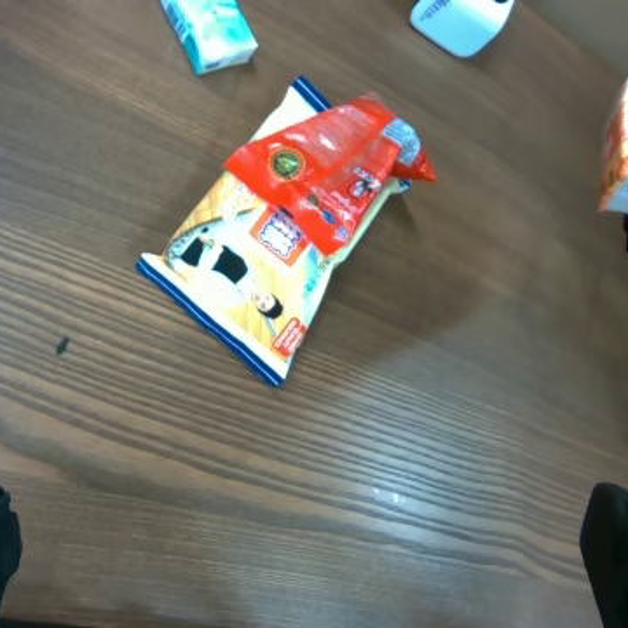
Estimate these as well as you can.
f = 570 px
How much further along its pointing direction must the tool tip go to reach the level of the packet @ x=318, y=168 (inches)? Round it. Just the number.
15

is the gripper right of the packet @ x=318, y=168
no

